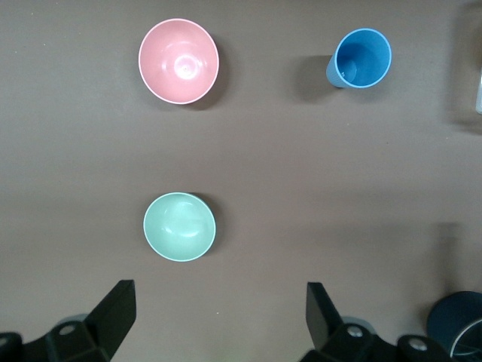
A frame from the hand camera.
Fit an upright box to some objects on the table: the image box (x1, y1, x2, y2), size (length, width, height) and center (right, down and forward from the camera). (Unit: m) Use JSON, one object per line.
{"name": "blue cup", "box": [326, 28, 392, 88], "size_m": [0.085, 0.081, 0.094], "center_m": [0.183, -0.195, 0.480]}
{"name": "pink bowl", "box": [139, 19, 219, 104], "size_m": [0.132, 0.131, 0.046], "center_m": [-0.105, -0.206, 0.513]}
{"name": "mint green bowl", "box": [143, 192, 216, 262], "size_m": [0.133, 0.127, 0.035], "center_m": [-0.118, 0.088, 0.574]}

